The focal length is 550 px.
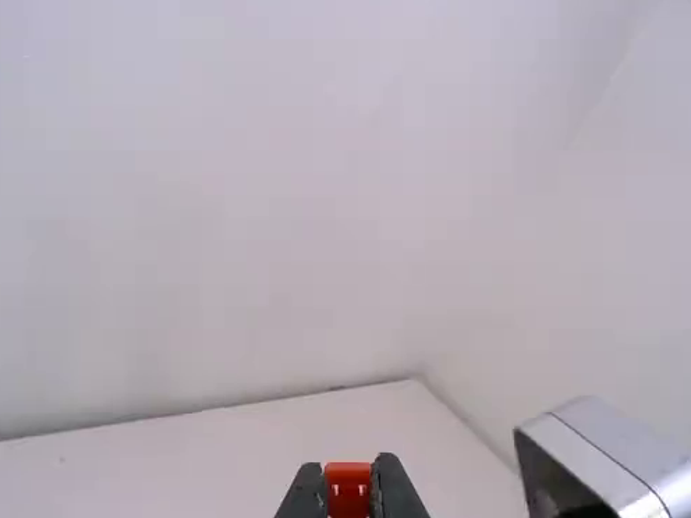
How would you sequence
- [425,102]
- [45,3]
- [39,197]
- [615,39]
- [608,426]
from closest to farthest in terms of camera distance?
[608,426] → [45,3] → [39,197] → [425,102] → [615,39]

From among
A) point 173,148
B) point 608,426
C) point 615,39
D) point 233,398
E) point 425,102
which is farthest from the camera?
point 615,39

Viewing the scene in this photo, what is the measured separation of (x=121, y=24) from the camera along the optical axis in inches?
15.53

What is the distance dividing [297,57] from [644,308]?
65.2cm

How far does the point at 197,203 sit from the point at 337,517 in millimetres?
466

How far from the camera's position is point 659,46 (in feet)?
2.802

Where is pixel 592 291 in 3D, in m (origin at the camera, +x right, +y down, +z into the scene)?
(0.401, 0.054, 0.876)

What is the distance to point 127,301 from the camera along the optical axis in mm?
524

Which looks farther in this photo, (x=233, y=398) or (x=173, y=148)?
(x=233, y=398)

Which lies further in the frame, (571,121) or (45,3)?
(571,121)

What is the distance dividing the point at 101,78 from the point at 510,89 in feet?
1.805

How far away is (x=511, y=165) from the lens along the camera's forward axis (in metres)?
0.875

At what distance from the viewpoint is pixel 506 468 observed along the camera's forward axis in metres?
0.925

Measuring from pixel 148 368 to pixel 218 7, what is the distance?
0.370 metres

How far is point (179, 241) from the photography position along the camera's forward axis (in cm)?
52.7

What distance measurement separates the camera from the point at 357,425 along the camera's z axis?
31.92 inches

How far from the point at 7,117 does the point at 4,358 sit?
0.708 ft

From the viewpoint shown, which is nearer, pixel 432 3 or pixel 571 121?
pixel 432 3

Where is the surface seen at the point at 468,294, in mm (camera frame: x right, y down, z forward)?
(230, 67, 1013)

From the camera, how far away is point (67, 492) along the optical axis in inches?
18.73

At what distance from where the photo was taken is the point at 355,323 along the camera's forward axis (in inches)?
32.13

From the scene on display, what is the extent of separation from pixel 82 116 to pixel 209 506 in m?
0.385

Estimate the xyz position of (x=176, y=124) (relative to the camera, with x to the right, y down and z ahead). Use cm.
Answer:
(-14.2, -11.2, 46.2)
